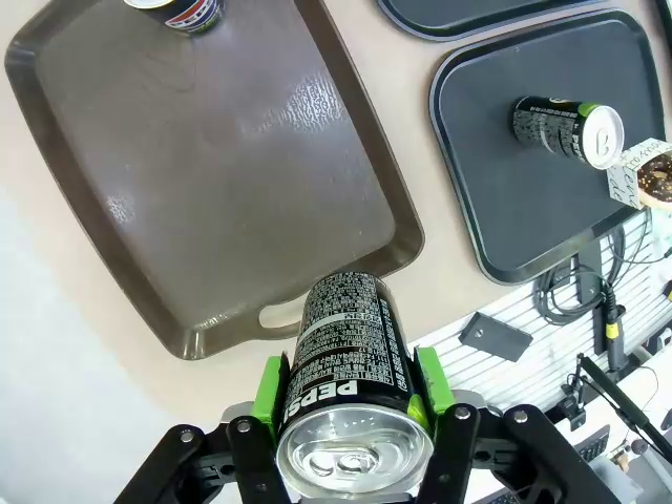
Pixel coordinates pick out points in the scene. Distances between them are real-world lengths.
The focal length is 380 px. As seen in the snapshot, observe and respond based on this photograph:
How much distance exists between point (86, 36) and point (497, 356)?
77.2 cm

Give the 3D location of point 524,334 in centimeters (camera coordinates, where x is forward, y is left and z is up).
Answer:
(66.0, -34.5, -12.0)

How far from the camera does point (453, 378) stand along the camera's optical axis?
68.7cm

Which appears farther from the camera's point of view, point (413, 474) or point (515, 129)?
point (515, 129)

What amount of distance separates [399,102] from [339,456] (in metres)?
0.31

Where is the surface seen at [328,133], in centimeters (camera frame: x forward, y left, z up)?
(32.1, 1.4, 12.2)

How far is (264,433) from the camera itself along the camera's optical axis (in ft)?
0.32

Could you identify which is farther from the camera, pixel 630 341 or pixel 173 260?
pixel 630 341

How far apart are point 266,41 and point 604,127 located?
289 mm

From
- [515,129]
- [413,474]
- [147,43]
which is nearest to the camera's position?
[413,474]

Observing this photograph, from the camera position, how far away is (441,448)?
8.6 cm

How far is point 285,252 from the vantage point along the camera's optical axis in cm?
36.5

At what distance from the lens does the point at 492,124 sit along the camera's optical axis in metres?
0.34

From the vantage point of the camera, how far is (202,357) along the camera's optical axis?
38.0cm

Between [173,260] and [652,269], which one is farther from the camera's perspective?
[652,269]

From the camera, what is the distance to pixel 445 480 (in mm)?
76

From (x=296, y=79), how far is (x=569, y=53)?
29.5cm

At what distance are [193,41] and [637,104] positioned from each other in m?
0.51

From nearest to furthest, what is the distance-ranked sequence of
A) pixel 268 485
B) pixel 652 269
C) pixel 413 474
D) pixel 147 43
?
pixel 268 485, pixel 413 474, pixel 147 43, pixel 652 269

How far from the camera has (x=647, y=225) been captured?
2.005 feet

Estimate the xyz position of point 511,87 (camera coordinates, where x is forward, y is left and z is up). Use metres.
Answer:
(0.324, -0.169, 0.184)

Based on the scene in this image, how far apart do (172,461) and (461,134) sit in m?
0.35

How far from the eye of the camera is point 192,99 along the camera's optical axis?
11.36 inches
